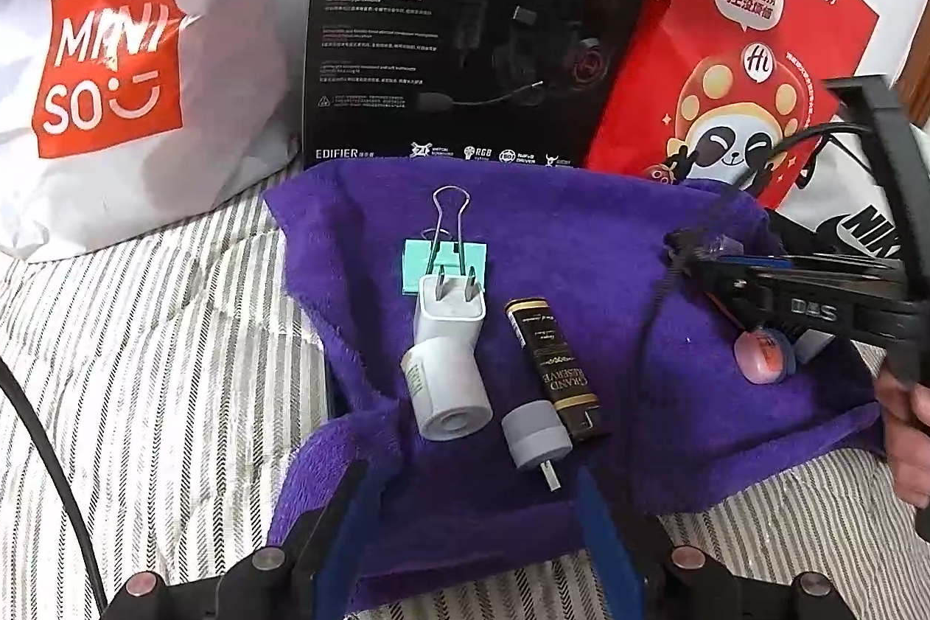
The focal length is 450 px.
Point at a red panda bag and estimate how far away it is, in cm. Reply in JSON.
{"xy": [736, 65], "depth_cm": 24.2}
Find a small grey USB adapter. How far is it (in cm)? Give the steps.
Position in the image: (537, 437)
Edges: (520, 406), (560, 487)
Size in pixels = √((560 − 520)² + (487 − 406)²) = 90 px
Physical size ≈ 3.4 cm
Distance from the camera = focal length × physical size / size in pixels = 450 × 3.4 / 90 = 17.0 cm
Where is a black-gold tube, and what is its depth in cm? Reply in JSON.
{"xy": [556, 371], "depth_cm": 19.8}
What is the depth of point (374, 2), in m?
0.193
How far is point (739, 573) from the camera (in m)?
0.166
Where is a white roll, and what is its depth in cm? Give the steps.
Position in the image: (445, 393)
Edges: (429, 338), (461, 437)
Size in pixels = √((461 − 429)² + (437 − 338)²) = 104 px
Physical size ≈ 4.0 cm
Distance from the camera = focal length × physical size / size in pixels = 450 × 4.0 / 104 = 17.3 cm
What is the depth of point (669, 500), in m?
0.179
